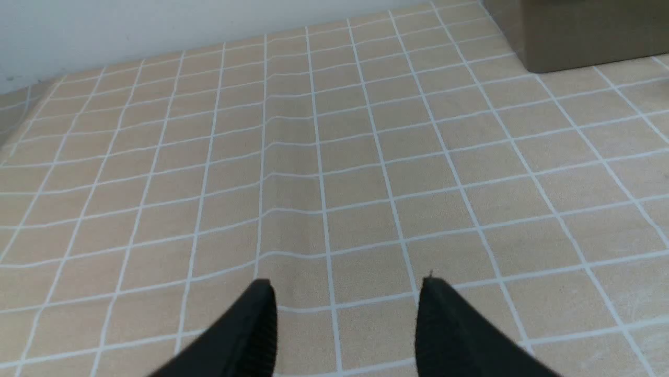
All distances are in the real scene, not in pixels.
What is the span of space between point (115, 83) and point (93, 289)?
0.937ft

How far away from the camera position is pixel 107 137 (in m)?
0.436

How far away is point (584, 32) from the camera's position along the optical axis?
37.0cm

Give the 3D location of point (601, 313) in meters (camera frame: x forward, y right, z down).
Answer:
(0.247, 0.138, 0.062)

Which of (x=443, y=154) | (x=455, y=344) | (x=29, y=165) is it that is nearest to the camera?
(x=455, y=344)

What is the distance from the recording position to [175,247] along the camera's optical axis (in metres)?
0.322

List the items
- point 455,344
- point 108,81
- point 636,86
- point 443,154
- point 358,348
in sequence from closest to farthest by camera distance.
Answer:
1. point 455,344
2. point 358,348
3. point 443,154
4. point 636,86
5. point 108,81

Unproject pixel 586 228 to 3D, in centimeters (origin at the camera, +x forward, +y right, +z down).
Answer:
(28.7, 15.1, 2.1)

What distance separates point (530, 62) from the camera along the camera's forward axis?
0.405m

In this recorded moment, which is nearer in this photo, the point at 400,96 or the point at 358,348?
the point at 358,348

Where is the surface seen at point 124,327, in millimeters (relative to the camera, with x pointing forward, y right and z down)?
(280, -125, 78)

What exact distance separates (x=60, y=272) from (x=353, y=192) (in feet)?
0.677

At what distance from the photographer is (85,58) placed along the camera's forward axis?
22.09 inches

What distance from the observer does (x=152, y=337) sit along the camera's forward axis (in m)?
0.270

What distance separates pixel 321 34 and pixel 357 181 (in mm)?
251

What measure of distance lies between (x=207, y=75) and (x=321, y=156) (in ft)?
0.653

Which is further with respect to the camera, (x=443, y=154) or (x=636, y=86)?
(x=636, y=86)

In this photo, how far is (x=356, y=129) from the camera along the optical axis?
1.278 ft

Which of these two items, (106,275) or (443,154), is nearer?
(106,275)

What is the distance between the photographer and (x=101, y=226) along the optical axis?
349mm

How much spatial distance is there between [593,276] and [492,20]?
0.320 metres

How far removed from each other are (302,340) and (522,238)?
5.72 inches

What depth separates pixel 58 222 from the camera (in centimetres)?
35.9
